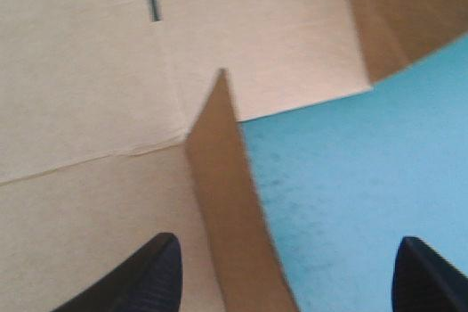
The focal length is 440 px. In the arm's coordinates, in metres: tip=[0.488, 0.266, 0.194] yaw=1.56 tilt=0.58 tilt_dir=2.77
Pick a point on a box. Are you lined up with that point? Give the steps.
Box: at (105, 86)
Spot straight below the gripper: (235, 247)
Gap right in the picture: about -0.070 m
Gap up in the picture: about 0.078 m
Picture right, in the arm's axes = (cos(yaw), sin(yaw)) = (cos(1.56), sin(1.56)) = (0.011, 1.000)
Picture up, in the arm's axes = (-sin(yaw), cos(yaw)) = (-1.000, 0.011)
Move = gap right * picture right + gap up * picture up = -0.070 * (0.011, 1.000) + 0.078 * (-1.000, 0.011) = (-0.079, -0.069) m
New position = tip + move = (0.488, 0.266) + (-0.079, -0.069) = (0.409, 0.197) m
Distance to move = sqrt((-0.079)^2 + (-0.069)^2) = 0.105 m
Lined up (within 0.02 m)? 0.105 >= 0.02, so no
